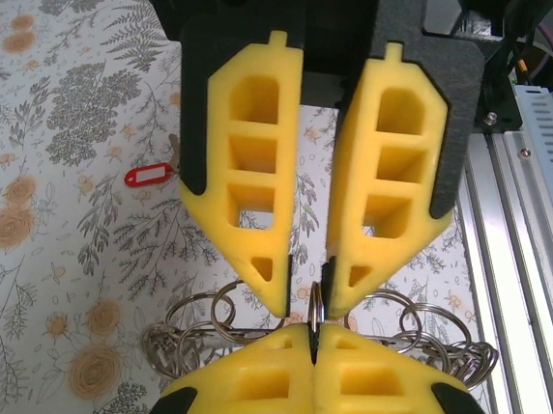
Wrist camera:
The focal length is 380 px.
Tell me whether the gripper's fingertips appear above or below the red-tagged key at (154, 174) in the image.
below

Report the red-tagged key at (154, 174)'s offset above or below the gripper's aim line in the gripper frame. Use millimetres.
down by 66

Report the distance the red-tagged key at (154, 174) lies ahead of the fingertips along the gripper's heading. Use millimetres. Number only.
289

